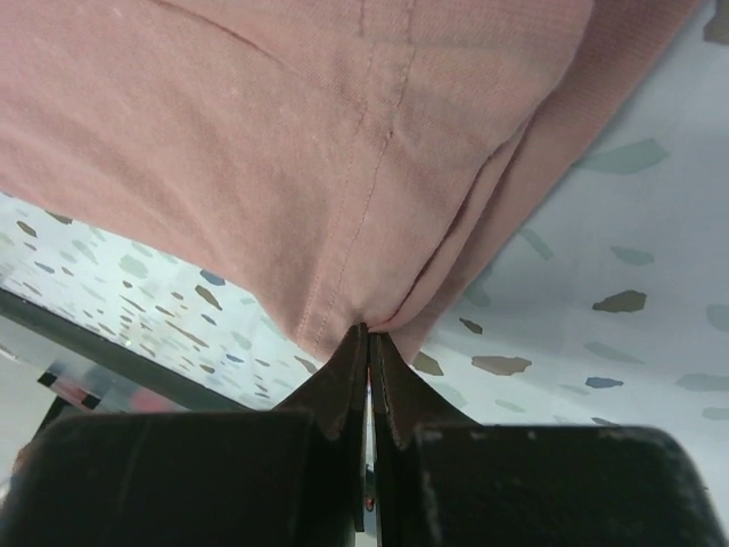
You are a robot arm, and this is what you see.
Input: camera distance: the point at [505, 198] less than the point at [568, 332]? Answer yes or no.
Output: yes
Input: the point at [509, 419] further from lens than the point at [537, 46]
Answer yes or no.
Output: yes
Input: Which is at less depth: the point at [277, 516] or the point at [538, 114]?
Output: It looks like the point at [277, 516] is nearer.
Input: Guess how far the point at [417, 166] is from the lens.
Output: Somewhere near 0.094 m.
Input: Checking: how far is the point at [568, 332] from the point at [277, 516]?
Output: roughly 0.112 m
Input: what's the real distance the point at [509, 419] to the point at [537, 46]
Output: It's about 0.158 m.
